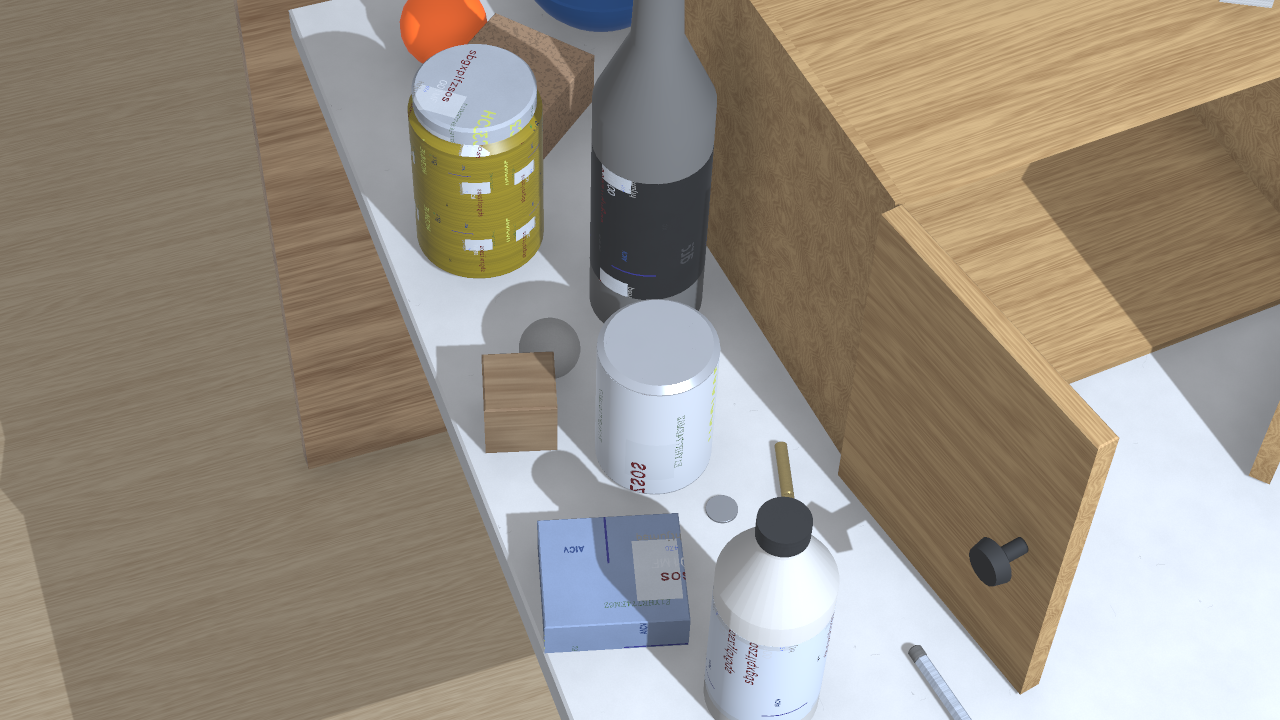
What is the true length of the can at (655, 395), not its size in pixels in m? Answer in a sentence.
Taking its longest dimension, the can at (655, 395) measures about 0.13 meters.

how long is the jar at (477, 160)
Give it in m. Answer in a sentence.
The physical length of the jar at (477, 160) comes to roughly 0.16 meters.

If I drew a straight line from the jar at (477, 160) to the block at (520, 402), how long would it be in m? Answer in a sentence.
Measured in 3D, the distance from the jar at (477, 160) to the block at (520, 402) is 0.16 meters.

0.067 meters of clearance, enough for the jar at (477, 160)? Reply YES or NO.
NO

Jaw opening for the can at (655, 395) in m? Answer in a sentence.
The can at (655, 395) is roughly 0.07 meters across.

